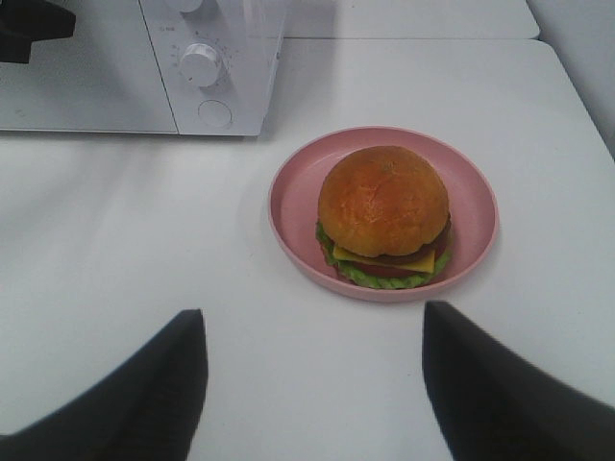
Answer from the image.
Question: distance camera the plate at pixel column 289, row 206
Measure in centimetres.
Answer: 46.5 centimetres

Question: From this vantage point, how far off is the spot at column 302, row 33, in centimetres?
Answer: 70.5 centimetres

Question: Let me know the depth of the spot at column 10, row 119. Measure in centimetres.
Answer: 53.5 centimetres

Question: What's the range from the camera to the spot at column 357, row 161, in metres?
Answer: 0.373 metres

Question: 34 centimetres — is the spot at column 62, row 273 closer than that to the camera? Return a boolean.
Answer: False

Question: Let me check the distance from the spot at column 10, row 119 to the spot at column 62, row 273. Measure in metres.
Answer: 0.219 metres

